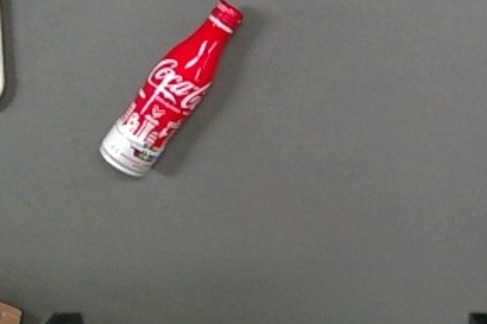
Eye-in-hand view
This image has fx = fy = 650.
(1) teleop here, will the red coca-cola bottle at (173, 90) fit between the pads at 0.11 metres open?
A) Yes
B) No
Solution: A) Yes
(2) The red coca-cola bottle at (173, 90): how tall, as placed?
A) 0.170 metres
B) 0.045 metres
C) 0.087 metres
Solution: B) 0.045 metres
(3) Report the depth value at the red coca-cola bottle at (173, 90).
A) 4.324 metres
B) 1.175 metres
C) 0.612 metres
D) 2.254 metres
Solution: C) 0.612 metres
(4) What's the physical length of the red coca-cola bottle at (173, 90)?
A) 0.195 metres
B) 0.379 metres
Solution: A) 0.195 metres
